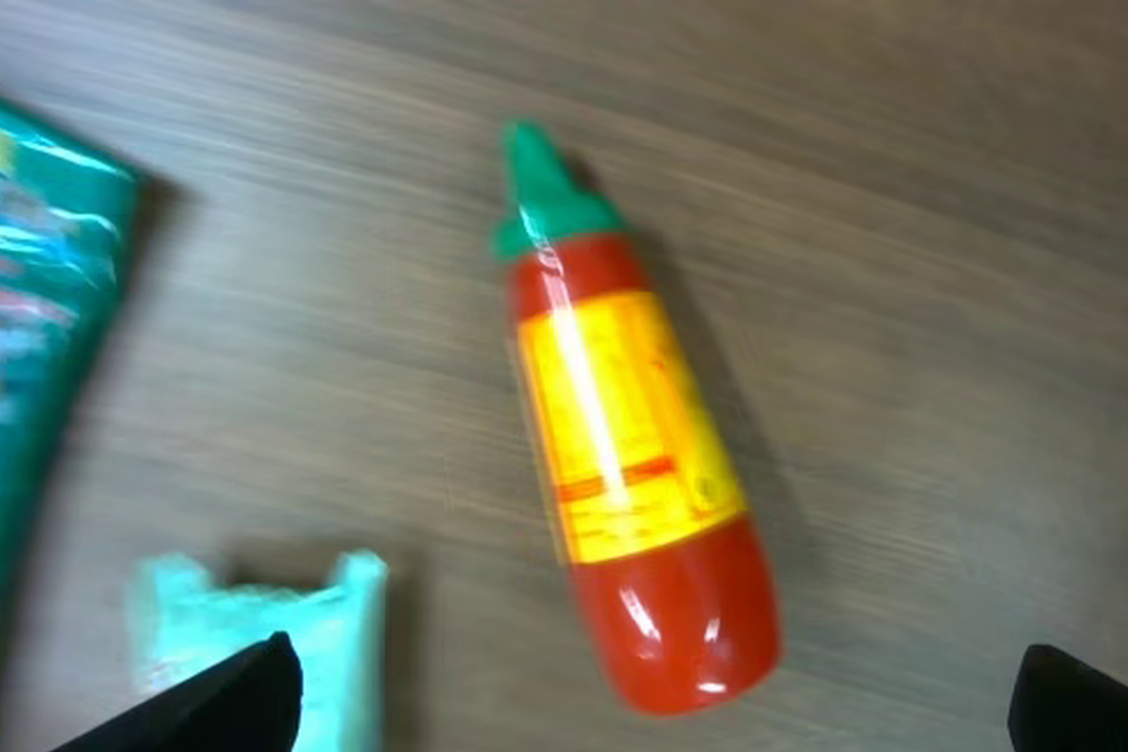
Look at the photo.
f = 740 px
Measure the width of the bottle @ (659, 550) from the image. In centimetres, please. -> 5.3
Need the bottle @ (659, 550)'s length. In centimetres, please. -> 19.5
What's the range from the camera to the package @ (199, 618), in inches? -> 9.4
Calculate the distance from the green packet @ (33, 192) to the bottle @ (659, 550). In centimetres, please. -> 22.9
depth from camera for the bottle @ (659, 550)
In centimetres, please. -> 21.9
